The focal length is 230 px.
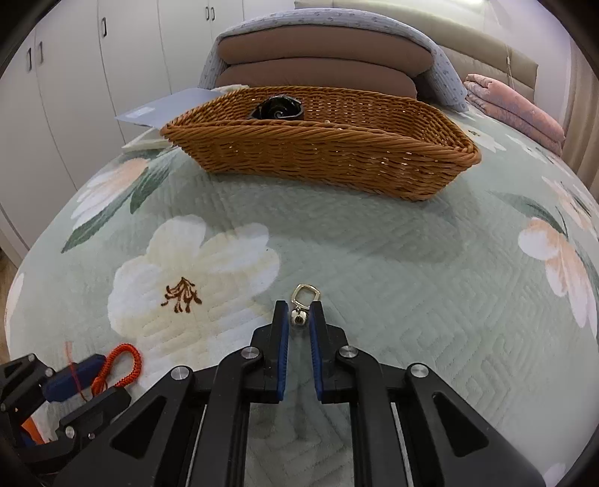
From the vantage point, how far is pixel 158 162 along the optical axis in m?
0.265

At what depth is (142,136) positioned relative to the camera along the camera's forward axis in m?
0.353

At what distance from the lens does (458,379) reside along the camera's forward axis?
0.282ft

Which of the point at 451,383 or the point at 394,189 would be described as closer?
the point at 451,383

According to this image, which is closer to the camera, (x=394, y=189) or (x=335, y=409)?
(x=335, y=409)

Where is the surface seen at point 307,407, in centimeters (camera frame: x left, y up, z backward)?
(-0.4, -7.3, -8.8)

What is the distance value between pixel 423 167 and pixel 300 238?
0.341 ft

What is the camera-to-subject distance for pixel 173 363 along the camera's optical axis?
10.1 cm

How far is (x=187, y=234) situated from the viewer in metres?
0.165

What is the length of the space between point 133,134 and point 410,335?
53.59 inches

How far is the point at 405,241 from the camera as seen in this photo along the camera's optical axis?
152mm

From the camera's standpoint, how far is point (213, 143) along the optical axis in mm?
172

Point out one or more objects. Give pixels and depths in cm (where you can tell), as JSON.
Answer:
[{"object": "wicker basket", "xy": [326, 150], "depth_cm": 15.6}, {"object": "square ring", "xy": [301, 305]}]

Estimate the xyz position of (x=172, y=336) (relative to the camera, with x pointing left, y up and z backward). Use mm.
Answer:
(73, -50, -111)

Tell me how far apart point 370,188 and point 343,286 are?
0.097 metres

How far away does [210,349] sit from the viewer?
0.353 feet

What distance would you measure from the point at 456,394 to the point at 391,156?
14.5 centimetres

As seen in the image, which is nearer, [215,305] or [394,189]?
[215,305]
